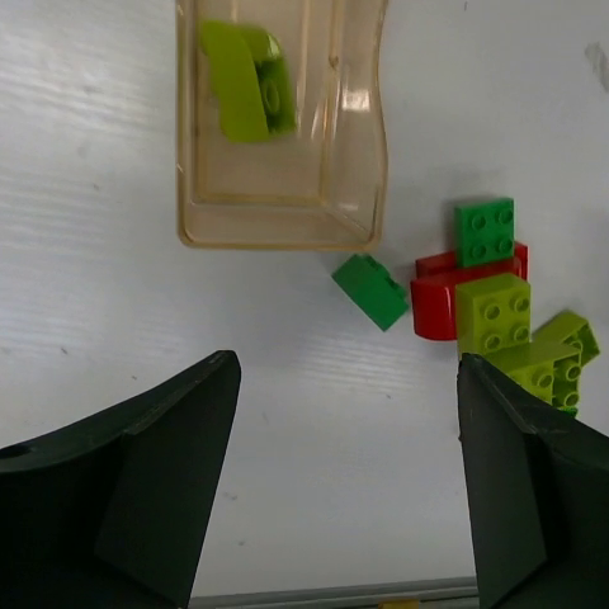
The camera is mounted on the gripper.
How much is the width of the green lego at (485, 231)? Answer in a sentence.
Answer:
Width-wise, the green lego at (485, 231) comes in at 3.4 cm.
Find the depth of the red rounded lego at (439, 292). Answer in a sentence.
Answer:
Measured from the camera, the red rounded lego at (439, 292) is 25.3 cm away.
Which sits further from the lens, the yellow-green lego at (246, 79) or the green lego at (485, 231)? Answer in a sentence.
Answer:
Of the green lego at (485, 231) and the yellow-green lego at (246, 79), the camera is farther from the green lego.
